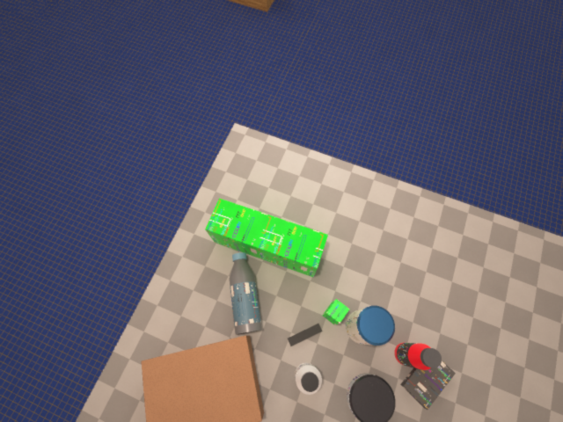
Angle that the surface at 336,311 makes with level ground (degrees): 0
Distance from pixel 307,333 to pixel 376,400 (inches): 6.7
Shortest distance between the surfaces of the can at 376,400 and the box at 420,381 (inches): 1.0
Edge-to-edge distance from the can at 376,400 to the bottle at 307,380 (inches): 2.3
